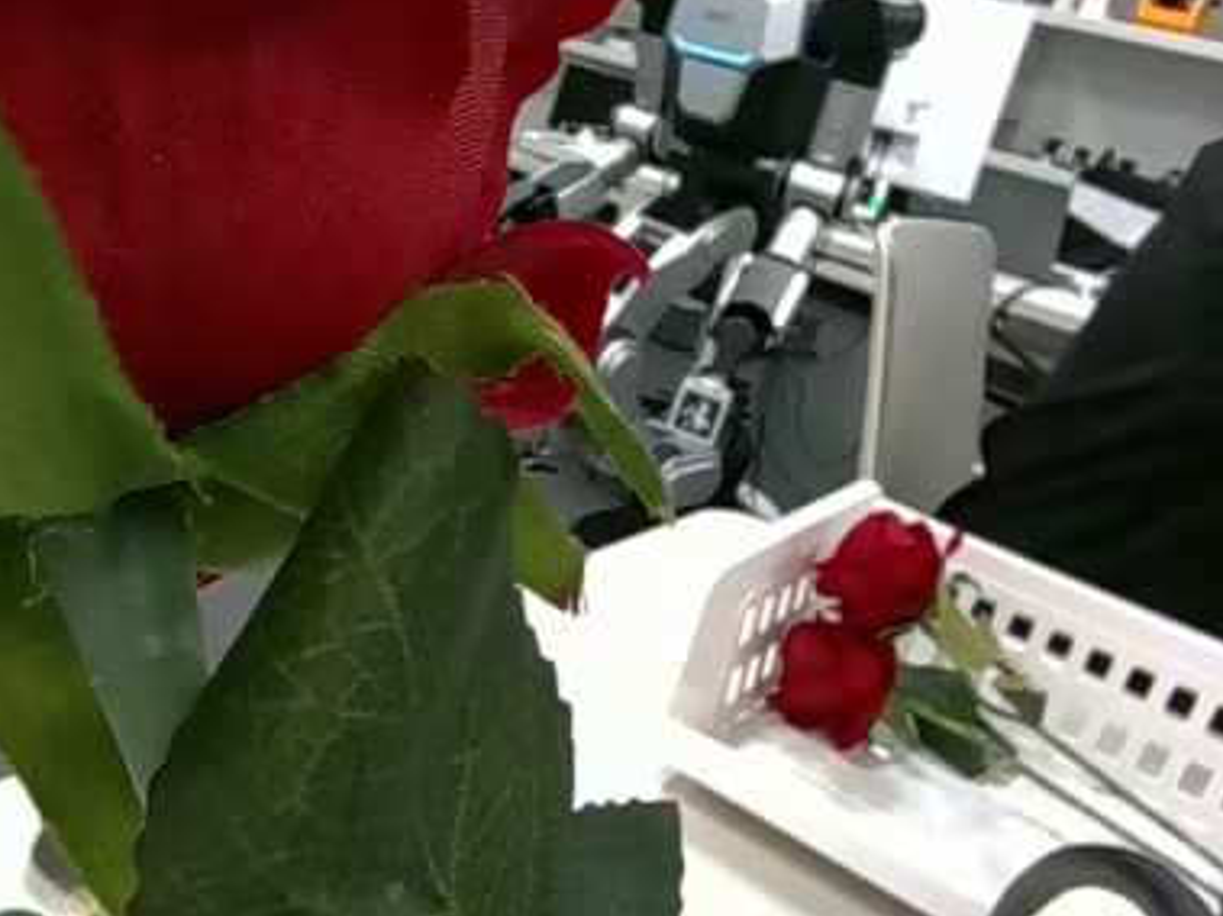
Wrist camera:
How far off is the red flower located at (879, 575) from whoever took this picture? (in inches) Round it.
Its depth is about 28 inches.
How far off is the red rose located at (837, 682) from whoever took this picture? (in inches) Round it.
Its depth is about 29 inches.
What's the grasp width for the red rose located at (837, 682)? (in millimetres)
About 63 millimetres.
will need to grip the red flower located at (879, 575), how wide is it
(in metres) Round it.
Something like 0.06 metres.
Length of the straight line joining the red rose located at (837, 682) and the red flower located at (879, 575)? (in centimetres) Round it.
About 7 centimetres, straight-line.
